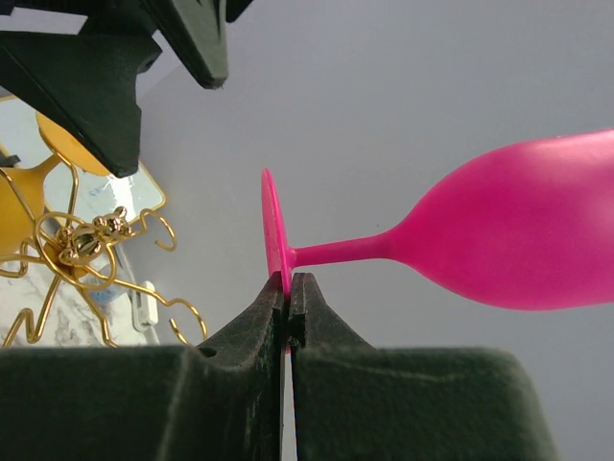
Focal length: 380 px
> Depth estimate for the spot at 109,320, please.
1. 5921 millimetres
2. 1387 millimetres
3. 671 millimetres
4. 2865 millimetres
3
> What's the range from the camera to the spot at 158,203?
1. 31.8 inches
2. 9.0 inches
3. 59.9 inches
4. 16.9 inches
1
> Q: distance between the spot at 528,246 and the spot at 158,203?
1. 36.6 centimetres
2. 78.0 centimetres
2
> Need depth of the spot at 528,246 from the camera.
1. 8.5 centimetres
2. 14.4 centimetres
2
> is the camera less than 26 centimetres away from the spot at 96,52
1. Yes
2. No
1
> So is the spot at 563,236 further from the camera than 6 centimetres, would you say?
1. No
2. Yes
2
